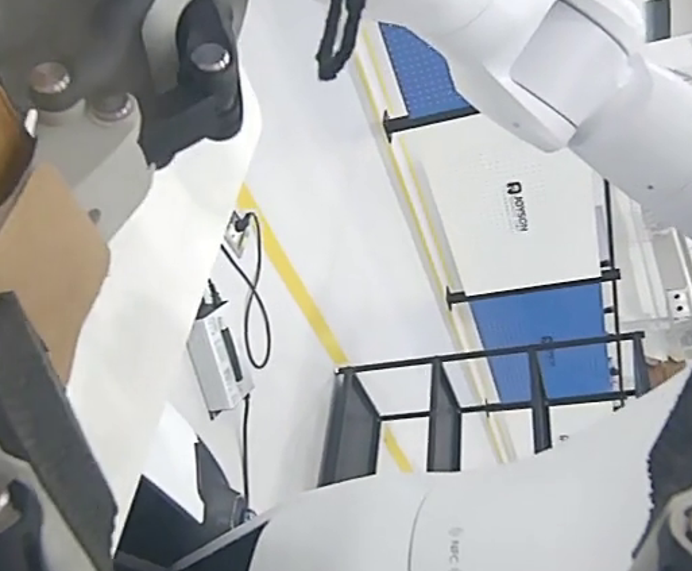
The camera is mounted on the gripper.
Estimate the camera's range to the spot at column 436, row 85. Answer in centimetres.

336 cm.

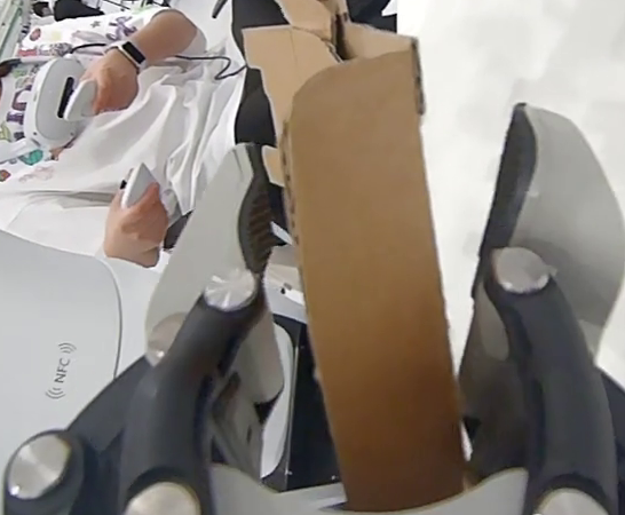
Estimate the camera's range to the spot at column 530, row 300. Answer in centimetres.

8 cm.

